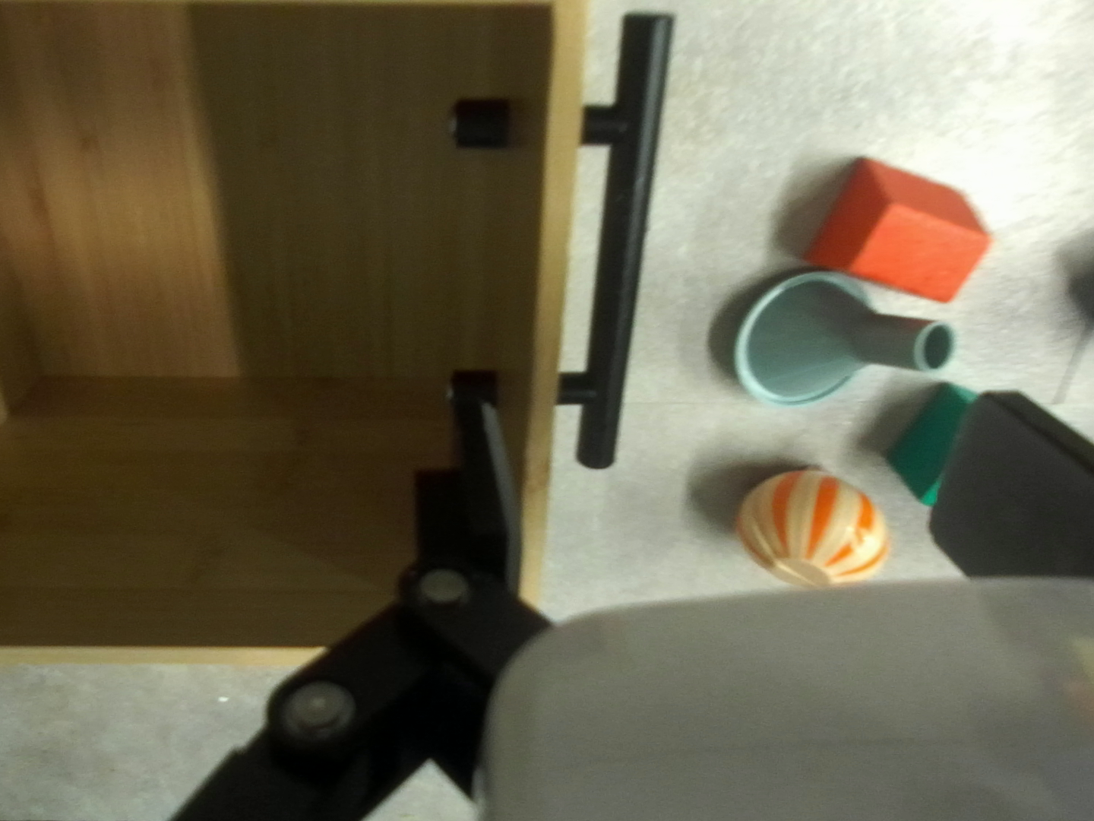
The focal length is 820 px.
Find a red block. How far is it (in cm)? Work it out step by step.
Position in the image: (902, 236)
Endpoints: (885, 285), (923, 177)
Size in pixels = √((923 − 885)² + (285 − 177)²) = 114 px
Physical size ≈ 4.0 cm
Distance = focal length × physical size ÷ size in pixels = 820 × 4.0 ÷ 114 = 28.8 cm
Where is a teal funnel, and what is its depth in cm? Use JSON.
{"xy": [795, 341], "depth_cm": 30.5}
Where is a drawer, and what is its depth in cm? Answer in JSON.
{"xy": [156, 518], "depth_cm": 23.6}
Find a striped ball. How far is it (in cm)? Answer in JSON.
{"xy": [814, 527], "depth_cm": 31.0}
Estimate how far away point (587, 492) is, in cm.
35.7
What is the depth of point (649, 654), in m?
0.078
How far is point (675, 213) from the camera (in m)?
0.294
